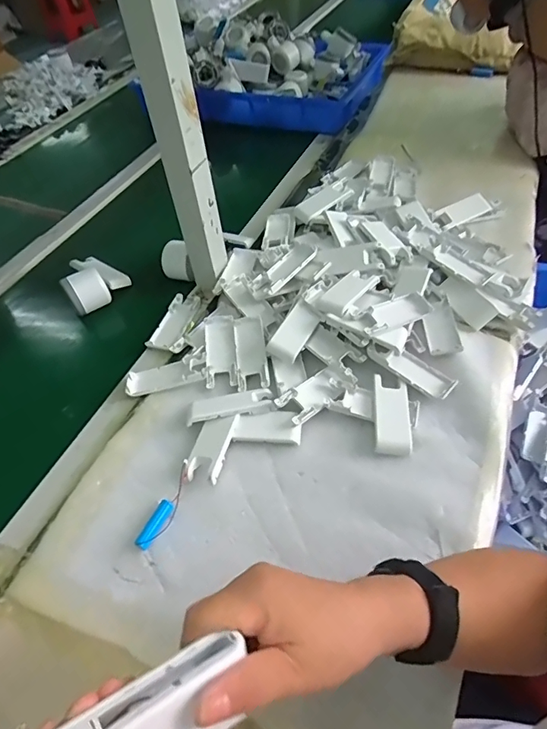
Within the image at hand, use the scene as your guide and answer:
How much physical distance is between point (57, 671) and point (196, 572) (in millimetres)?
135

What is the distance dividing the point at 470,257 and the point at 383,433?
30.0 cm

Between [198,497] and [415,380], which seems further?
[415,380]

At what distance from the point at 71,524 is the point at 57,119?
1022 millimetres

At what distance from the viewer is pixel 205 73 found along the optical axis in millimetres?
948

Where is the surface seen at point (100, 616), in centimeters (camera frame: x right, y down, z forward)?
(-15.6, 22.7, 41.2)

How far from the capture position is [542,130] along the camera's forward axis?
742 millimetres

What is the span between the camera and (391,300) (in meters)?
0.569

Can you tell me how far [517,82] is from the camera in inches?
29.23

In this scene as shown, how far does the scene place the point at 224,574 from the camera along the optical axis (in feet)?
1.412

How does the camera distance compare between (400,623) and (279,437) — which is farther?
(279,437)

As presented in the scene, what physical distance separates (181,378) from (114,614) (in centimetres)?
25.4

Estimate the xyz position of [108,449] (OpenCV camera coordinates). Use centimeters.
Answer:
(-18.7, 9.6, 51.7)

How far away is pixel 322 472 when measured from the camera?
0.486 meters

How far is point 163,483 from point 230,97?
825 mm

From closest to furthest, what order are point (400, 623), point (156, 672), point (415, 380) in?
point (156, 672) < point (400, 623) < point (415, 380)

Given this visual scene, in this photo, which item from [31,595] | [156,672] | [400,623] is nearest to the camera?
[156,672]

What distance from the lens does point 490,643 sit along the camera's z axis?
0.970 feet

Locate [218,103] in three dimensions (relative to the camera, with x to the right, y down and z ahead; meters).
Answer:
(-0.117, -0.555, 0.974)

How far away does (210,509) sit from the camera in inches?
18.34

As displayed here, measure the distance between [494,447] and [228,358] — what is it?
319 mm

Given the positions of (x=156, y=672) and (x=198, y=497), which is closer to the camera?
(x=156, y=672)

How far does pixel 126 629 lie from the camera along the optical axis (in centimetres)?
40.6
